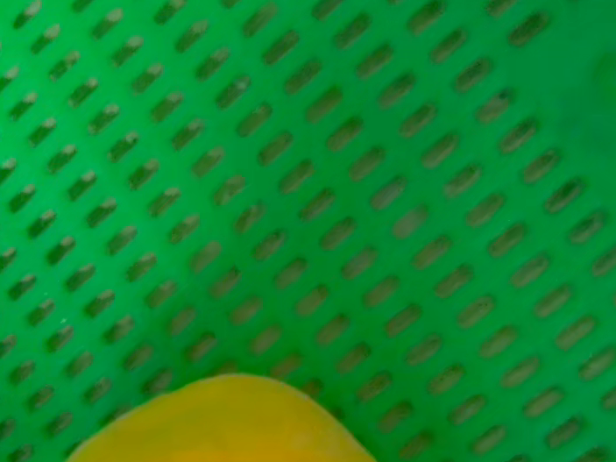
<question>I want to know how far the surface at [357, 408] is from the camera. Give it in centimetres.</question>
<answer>About 11.7 centimetres.</answer>
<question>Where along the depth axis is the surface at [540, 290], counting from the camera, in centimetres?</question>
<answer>About 11.7 centimetres.</answer>
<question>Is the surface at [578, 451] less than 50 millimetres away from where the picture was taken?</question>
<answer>Nope.</answer>
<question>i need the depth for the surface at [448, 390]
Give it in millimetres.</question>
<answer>About 117 millimetres.</answer>
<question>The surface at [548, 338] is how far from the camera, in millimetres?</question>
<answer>About 117 millimetres.</answer>
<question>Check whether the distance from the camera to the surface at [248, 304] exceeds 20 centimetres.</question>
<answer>Nope.</answer>
